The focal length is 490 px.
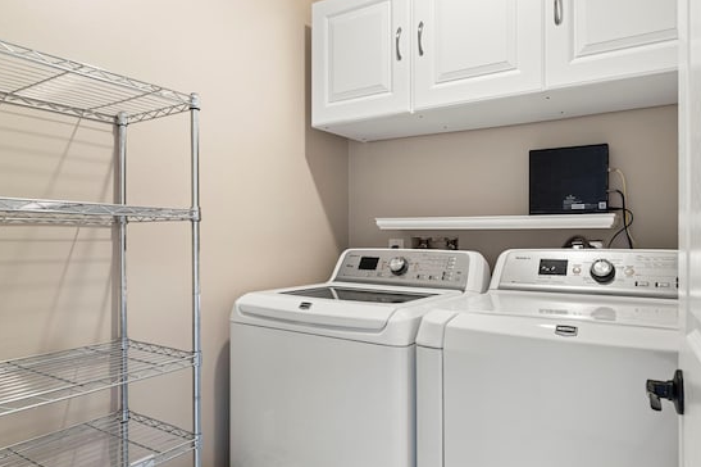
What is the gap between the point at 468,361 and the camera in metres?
1.24

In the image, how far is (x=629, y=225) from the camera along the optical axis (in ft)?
6.18

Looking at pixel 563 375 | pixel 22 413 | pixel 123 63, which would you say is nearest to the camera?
pixel 563 375

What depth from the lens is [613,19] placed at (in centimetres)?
152

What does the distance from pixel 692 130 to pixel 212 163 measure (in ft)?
5.03

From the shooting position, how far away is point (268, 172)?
2095 mm

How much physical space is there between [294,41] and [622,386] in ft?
6.20

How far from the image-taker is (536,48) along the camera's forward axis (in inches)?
65.1

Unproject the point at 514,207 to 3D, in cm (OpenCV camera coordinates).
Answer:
(71, -11, 212)

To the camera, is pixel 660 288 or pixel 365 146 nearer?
pixel 660 288

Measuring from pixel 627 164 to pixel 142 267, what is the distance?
1810 millimetres

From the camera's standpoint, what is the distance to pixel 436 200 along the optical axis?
2318 millimetres

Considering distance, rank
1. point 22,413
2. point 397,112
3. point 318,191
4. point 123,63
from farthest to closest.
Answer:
point 318,191 > point 397,112 > point 123,63 > point 22,413

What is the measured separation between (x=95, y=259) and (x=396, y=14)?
1.41 m

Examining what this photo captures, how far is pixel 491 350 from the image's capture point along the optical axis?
1213 millimetres

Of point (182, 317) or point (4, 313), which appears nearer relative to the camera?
point (4, 313)

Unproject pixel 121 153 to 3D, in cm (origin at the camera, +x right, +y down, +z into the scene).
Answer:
(-72, -25, 155)

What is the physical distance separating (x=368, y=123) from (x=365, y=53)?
0.94 feet

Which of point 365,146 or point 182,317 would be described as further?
point 365,146

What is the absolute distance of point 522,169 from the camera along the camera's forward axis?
210cm

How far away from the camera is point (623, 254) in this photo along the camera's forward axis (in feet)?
5.28

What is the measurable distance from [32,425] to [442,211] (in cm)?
173

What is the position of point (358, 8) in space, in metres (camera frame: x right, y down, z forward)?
(0.03, -0.93, 2.05)
